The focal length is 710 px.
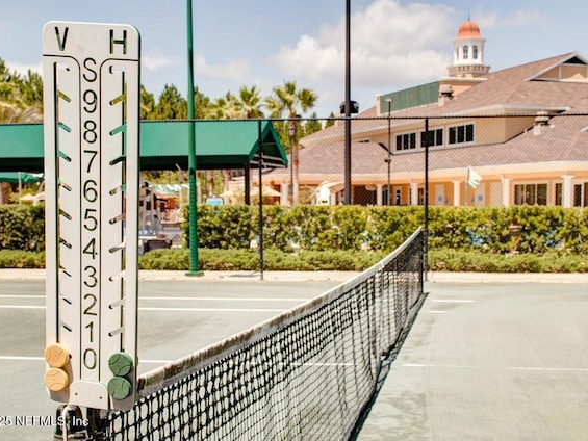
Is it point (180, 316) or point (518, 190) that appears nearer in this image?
point (180, 316)

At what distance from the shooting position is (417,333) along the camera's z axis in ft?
33.9

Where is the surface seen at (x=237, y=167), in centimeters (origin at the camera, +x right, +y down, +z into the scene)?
(-164, -153, 2059)

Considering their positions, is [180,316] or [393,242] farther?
[393,242]

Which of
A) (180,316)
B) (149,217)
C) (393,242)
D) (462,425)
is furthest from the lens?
(149,217)

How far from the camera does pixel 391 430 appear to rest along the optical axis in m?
6.13

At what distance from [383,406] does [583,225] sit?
12.7 meters

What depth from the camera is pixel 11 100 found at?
45002 mm

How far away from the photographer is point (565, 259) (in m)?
17.3

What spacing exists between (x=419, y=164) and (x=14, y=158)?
23.8 m

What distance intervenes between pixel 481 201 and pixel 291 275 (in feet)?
68.5

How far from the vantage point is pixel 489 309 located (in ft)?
40.6

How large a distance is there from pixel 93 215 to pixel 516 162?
32071 millimetres

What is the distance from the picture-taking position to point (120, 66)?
2.25 metres

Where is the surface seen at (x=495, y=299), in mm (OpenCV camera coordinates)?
(3891, 1514, 13543)

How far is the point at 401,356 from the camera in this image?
8910mm

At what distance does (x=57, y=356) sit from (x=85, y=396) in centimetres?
16

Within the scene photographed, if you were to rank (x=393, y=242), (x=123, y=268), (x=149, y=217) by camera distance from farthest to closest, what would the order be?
1. (x=149, y=217)
2. (x=393, y=242)
3. (x=123, y=268)

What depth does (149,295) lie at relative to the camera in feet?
46.9

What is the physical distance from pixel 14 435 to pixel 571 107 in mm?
35996

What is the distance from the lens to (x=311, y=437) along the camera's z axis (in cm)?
536

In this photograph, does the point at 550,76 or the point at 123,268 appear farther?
the point at 550,76

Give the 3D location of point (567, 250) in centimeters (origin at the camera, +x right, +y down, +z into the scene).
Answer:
(699, 76, 1791)
